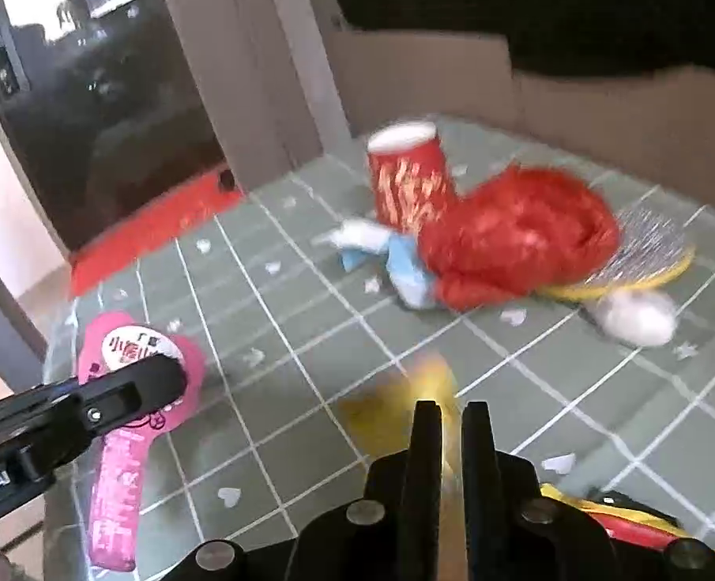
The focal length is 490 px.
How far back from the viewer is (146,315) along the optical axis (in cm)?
40.3

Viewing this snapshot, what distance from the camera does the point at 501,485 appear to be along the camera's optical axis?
84mm

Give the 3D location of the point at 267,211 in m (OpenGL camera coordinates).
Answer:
(-0.092, 0.078, -0.481)

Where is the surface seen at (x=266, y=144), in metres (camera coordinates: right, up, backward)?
(-0.181, 0.276, -0.894)

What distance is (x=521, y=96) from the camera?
44.0 cm

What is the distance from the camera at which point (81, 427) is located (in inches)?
5.44

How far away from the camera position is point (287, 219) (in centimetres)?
45.5

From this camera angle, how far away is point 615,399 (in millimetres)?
211

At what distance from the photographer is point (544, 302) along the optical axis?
0.28m

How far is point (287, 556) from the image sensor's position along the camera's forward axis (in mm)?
74

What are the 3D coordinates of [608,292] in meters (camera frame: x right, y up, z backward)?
(0.130, -0.001, -0.229)

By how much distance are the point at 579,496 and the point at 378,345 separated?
150 mm

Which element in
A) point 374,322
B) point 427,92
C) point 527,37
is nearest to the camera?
point 374,322

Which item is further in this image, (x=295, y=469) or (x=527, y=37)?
(x=527, y=37)

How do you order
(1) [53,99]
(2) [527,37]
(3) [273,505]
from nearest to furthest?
(3) [273,505] < (2) [527,37] < (1) [53,99]

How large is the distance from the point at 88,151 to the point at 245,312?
0.97 meters

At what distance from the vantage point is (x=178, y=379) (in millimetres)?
170

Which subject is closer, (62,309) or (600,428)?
(600,428)

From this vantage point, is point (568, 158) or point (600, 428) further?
point (568, 158)

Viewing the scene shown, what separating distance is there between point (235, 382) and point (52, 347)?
25.5 cm

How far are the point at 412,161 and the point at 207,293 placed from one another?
0.676ft

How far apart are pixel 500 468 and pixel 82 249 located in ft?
4.45

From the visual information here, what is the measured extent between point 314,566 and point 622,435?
0.18 m
